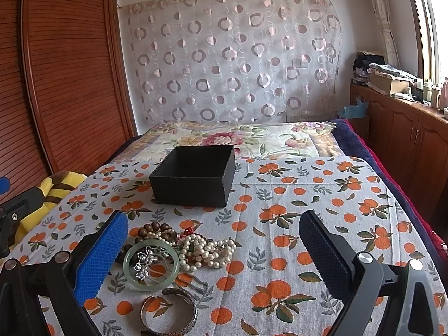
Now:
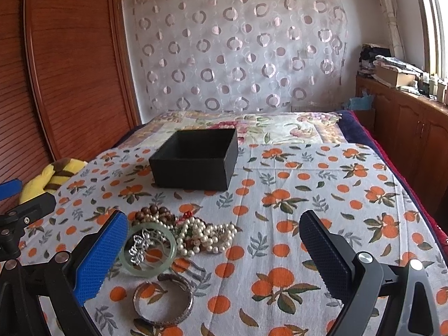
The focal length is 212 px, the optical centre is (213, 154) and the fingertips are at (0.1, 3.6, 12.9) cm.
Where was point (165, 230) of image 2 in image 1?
[167, 246]
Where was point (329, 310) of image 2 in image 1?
[324, 318]
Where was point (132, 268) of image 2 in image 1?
[137, 283]
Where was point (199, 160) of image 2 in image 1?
[198, 178]
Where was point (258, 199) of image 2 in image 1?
[255, 215]
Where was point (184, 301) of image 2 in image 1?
[188, 314]
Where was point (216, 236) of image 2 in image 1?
[217, 252]
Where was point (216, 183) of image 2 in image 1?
[215, 199]
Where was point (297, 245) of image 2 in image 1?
[294, 258]
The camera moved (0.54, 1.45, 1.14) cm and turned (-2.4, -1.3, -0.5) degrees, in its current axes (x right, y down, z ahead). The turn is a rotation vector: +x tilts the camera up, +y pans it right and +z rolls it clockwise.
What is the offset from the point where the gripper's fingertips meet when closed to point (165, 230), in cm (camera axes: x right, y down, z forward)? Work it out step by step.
Match in image 1: (167, 246)
Lens distortion: small
Without the rotation = (167, 246) rotated by (2.4, 1.3, 0.5) degrees = (172, 235)
Disparity in x = 172 - 165 = 7 px, too small to triangulate
Estimated depth: about 24.0 cm
Right of the camera: about -5.9 cm
Down from the camera: about 9.2 cm
Offset = (right, down, depth) - fingertips = (-5.9, 9.2, 24.0) - (0.1, 3.6, 12.9) = (-6.0, 5.6, 11.1) cm
Between the fingers? no
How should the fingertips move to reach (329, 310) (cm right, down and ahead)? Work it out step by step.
Match in image 1: (324, 318)
Lens distortion: too large to triangulate
Estimated depth: about 13.3 cm
Right of the camera: about 10.7 cm
Down from the camera: about 14.4 cm
Offset = (right, down, depth) - fingertips = (10.7, 14.4, 13.3) - (0.1, 3.6, 12.9) = (10.6, 10.8, 0.4) cm
Between the fingers? no
